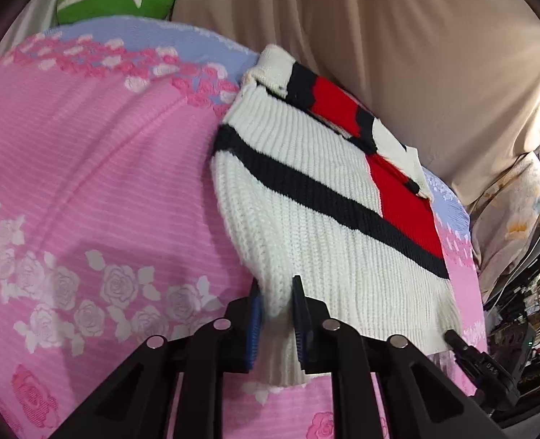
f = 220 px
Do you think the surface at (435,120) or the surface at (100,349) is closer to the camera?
That's the surface at (100,349).
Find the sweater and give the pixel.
(313,212)
